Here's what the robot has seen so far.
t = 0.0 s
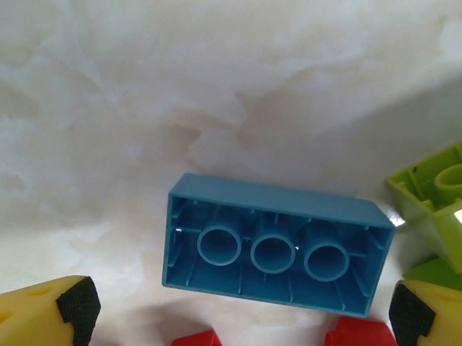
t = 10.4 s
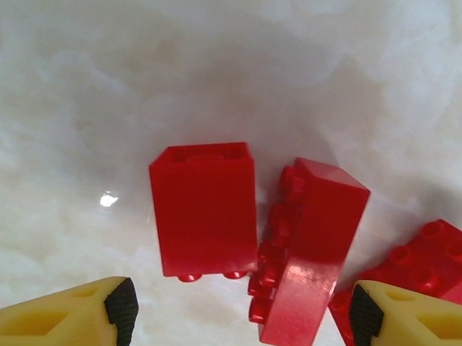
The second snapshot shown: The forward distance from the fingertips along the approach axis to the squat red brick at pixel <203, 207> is 0.6 inches.
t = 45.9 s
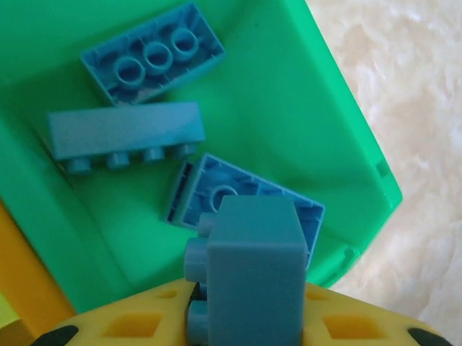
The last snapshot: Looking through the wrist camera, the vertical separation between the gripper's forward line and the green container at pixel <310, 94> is 1.8 inches up.
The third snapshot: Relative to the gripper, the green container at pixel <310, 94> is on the right.
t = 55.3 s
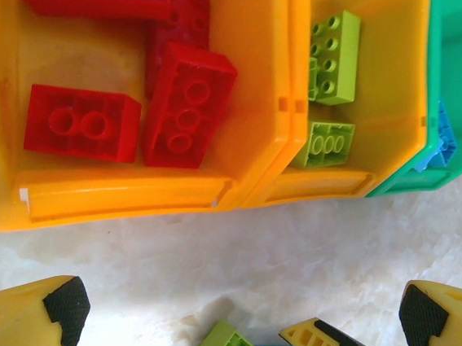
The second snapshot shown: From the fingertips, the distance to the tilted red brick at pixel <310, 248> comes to 1.1 inches.
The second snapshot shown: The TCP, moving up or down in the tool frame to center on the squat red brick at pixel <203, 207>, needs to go 0.8 inches up.
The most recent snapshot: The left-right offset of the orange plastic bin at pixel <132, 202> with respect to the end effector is 2.1 inches to the left.
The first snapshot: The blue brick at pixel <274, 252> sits 0.6 inches from the gripper's fingertips.
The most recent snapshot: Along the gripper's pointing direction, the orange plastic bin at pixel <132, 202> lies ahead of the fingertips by 2.5 inches.
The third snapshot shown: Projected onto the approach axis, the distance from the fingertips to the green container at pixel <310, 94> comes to 2.6 inches.
